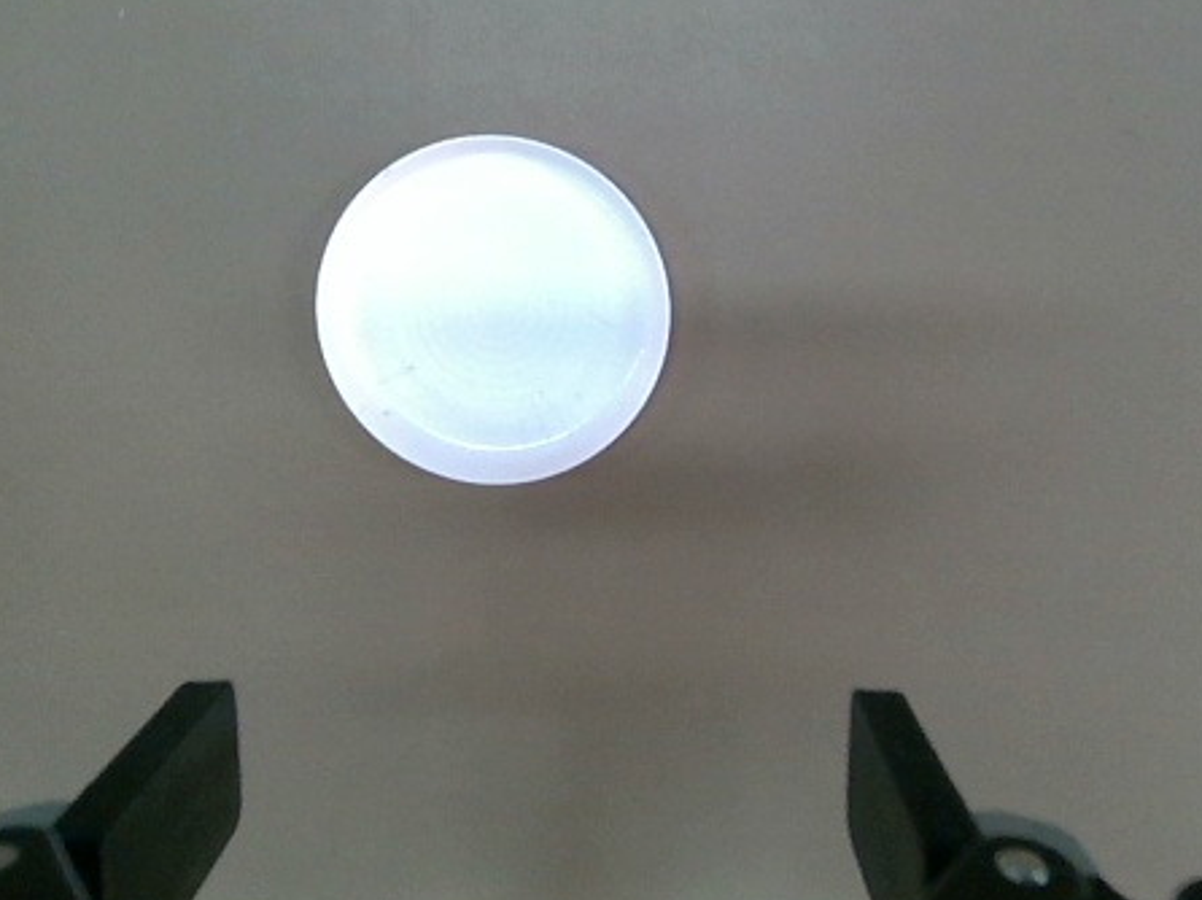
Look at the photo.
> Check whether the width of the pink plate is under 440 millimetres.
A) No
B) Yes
B
